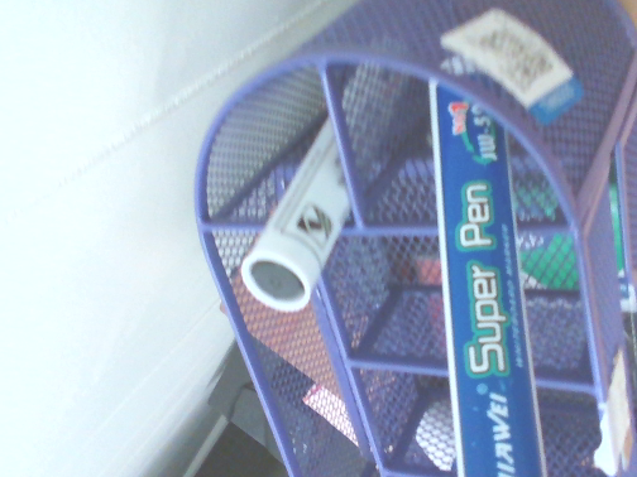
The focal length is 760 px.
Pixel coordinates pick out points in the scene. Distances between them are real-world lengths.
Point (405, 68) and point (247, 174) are 0.077 m apart.
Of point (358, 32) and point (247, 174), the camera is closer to point (358, 32).
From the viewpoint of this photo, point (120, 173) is 0.250 m away.
